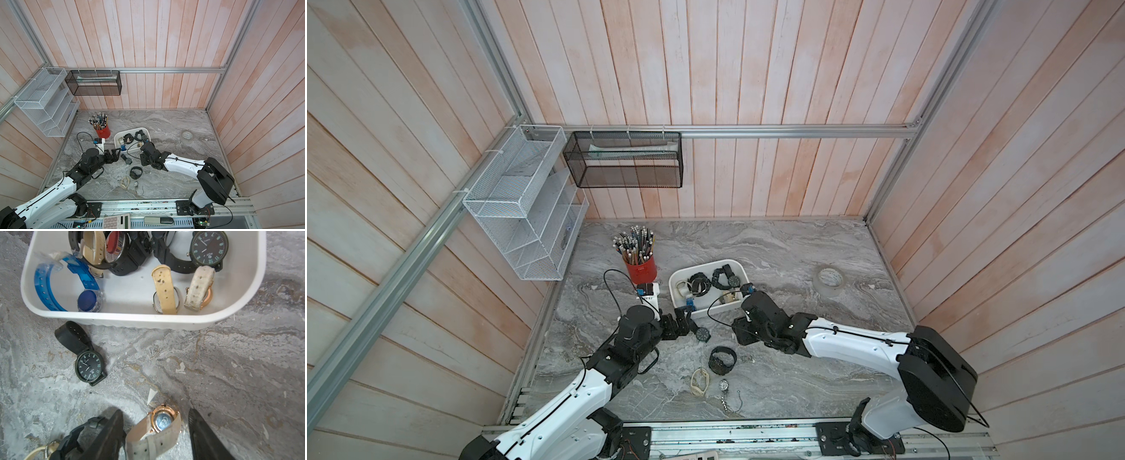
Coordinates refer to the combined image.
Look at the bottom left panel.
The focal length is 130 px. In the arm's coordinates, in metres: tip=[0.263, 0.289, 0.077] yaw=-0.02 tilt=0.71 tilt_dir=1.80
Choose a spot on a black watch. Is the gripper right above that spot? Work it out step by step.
Black watch: at (89, 367)
Spot straight below the gripper: (168, 400)
Gap right in the image ~ -0.109 m
Gap up in the image ~ 0.037 m
Image right, in the arm's axes = (cos(yaw), sin(yaw)) = (cos(-0.02), sin(-0.02)) = (1.000, -0.020)
Image up, in the arm's axes = (-sin(yaw), cos(yaw)) = (0.020, 1.000)
Move = gap right * image right + gap up * image up = -0.109 * (1.000, -0.020) + 0.037 * (0.020, 1.000) = (-0.108, 0.039) m
Target = tip + move = (0.263, 0.289) + (-0.108, 0.039) = (0.155, 0.328) m
Distance to move = sqrt((-0.108)**2 + 0.039**2) = 0.115 m
Lined up (within 0.02 m)? 0.115 >= 0.02, so no
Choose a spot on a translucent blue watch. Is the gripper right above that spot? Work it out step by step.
Translucent blue watch: at (46, 290)
Spot straight below the gripper: (168, 400)
Gap right in the image ~ -0.120 m
Gap up in the image ~ 0.110 m
Image right, in the arm's axes = (cos(yaw), sin(yaw)) = (cos(-0.02), sin(-0.02)) = (1.000, -0.020)
Image up, in the arm's axes = (-sin(yaw), cos(yaw)) = (0.020, 1.000)
Move = gap right * image right + gap up * image up = -0.120 * (1.000, -0.020) + 0.110 * (0.020, 1.000) = (-0.118, 0.112) m
Target = tip + move = (0.263, 0.289) + (-0.118, 0.112) = (0.145, 0.401) m
Distance to move = sqrt((-0.118)**2 + 0.112**2) = 0.163 m
Lined up (within 0.02 m)? 0.163 >= 0.02, so no
